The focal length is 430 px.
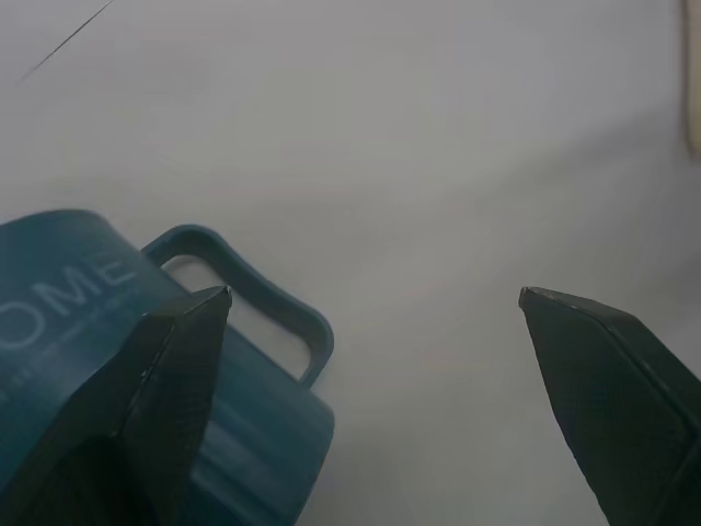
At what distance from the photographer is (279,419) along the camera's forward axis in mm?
106

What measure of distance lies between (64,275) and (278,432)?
6.0 centimetres

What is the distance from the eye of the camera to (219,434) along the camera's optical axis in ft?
0.30

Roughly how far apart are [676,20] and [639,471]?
0.934 feet

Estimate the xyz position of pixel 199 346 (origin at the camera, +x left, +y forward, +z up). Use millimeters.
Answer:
(28, 79, -15)

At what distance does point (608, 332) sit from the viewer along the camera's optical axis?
0.07m

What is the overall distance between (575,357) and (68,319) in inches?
3.96

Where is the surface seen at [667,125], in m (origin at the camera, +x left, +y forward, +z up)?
(-0.169, 0.228, 0.074)

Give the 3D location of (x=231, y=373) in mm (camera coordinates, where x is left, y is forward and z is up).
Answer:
(28, 103, -26)

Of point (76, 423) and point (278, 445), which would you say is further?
point (278, 445)

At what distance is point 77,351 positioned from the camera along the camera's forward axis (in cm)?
8.6

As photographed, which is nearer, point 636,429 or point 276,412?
point 636,429

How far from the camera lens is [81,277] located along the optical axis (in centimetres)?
9.5

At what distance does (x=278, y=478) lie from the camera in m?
0.10

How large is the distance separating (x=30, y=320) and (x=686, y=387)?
113mm

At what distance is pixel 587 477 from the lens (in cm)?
7.6

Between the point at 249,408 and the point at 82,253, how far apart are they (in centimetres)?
5.3

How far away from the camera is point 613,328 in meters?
0.07

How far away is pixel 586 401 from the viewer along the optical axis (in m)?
0.08

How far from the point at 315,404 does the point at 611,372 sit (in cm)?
7.9
